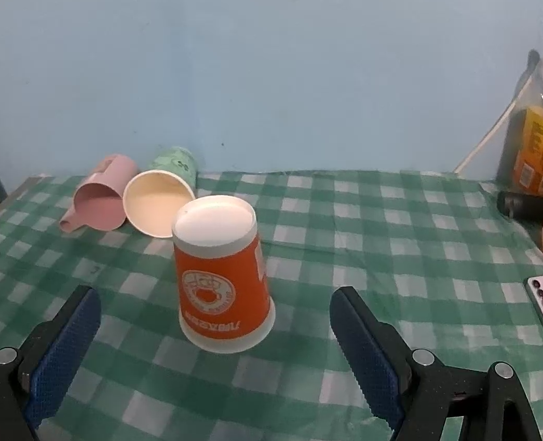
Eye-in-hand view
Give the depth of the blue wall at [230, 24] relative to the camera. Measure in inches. 14.1
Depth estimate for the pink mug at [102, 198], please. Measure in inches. 15.6
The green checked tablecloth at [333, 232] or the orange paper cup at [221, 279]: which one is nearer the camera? orange paper cup
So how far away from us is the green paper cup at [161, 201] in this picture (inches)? 14.8
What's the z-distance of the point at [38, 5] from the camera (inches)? 12.6
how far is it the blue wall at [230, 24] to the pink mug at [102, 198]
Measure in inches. 11.6
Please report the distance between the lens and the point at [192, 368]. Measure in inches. 9.2
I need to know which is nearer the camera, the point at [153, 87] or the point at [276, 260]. point at [276, 260]
